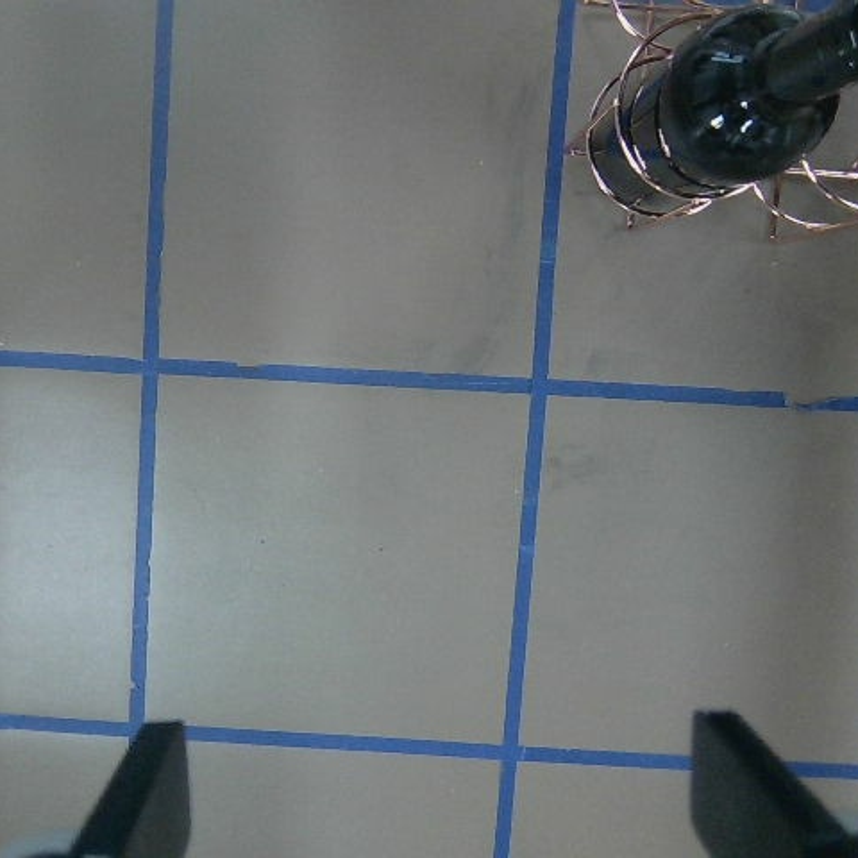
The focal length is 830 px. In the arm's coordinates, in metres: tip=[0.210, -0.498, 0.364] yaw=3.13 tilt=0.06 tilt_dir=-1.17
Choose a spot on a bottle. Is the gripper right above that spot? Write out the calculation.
Bottle: pixel (728, 111)
Going straight down, the gripper lands at: (408, 500)
Gap right in the image ≈ 0.129 m
Gap up in the image ≈ 0.180 m
Image right, in the arm's axes = (cos(yaw), sin(yaw)) = (cos(3.13), sin(3.13)) = (-1.000, 0.012)
Image up, in the arm's axes = (-sin(yaw), cos(yaw)) = (-0.012, -1.000)
Move = gap right * image right + gap up * image up = 0.129 * (-1.000, 0.012) + 0.180 * (-0.012, -1.000) = (-0.131, -0.178) m
New position = tip + move = (0.210, -0.498) + (-0.131, -0.178) = (0.079, -0.676) m
Distance to move = sqrt((-0.131)^2 + (-0.178)^2) = 0.221 m
Lined up (within 0.02 m)? 0.221 >= 0.02, so no
